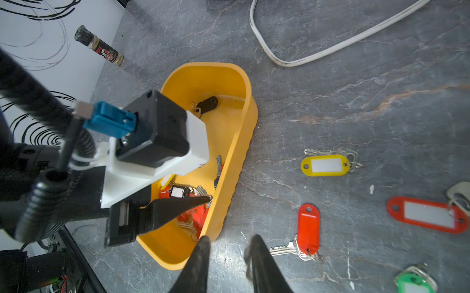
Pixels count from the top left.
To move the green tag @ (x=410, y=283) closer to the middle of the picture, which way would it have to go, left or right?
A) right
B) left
B
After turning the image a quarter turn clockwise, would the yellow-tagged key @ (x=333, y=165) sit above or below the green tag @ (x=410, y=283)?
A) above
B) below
A
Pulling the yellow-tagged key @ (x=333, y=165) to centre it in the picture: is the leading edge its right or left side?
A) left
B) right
A
